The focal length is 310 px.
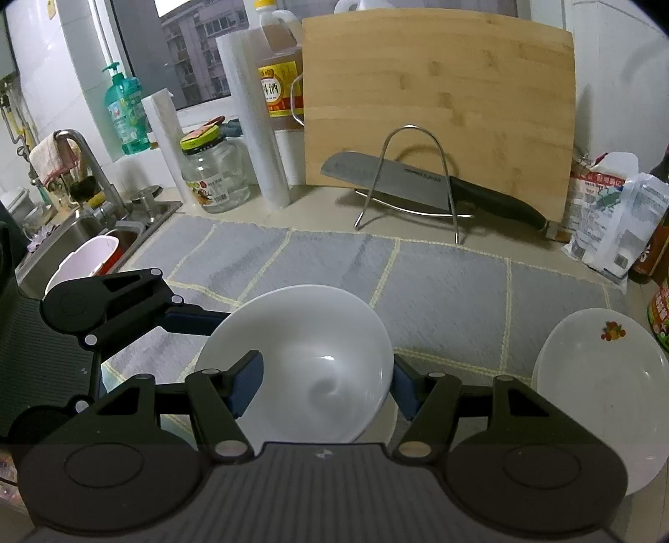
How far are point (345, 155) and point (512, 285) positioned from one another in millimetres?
259

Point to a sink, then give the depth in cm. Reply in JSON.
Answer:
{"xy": [84, 234], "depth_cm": 82.0}

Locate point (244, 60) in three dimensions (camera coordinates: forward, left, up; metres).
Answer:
(0.333, 0.107, 0.305)

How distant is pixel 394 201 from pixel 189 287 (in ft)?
1.002

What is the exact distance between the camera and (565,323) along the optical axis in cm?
21.5

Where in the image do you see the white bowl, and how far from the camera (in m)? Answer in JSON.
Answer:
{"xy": [301, 359], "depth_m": 0.179}

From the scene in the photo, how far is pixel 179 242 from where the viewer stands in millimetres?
492

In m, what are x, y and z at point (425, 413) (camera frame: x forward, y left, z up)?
(0.071, -0.026, -0.032)

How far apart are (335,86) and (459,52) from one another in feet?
0.544

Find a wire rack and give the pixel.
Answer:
(414, 180)

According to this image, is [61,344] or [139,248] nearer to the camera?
[61,344]

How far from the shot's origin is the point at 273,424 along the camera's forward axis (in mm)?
159

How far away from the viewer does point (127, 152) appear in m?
0.694

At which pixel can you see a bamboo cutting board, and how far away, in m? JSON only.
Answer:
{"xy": [439, 96], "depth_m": 0.299}

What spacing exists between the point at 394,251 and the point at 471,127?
0.183m

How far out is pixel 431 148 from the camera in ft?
1.097

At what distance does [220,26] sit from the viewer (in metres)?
0.476

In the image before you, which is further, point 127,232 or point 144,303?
point 127,232

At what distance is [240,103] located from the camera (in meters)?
0.378

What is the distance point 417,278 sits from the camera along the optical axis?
34.5 cm

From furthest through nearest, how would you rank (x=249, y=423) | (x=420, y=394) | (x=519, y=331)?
(x=519, y=331) → (x=249, y=423) → (x=420, y=394)
